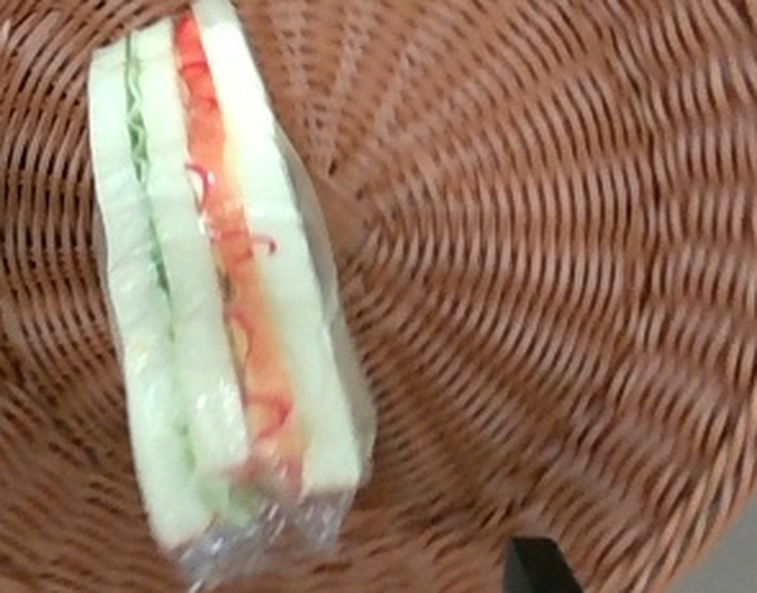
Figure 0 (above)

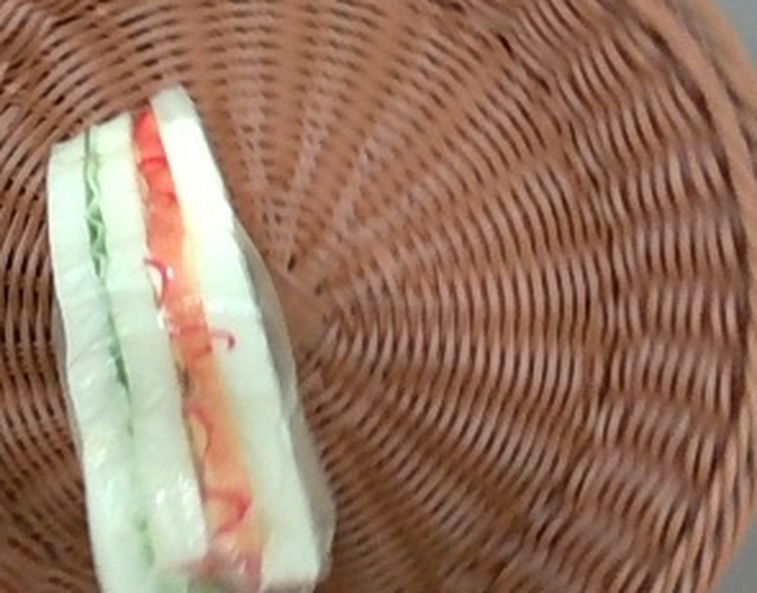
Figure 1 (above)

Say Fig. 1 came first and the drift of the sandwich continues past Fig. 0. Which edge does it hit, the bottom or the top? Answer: the top
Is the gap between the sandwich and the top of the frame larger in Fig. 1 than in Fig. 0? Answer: yes
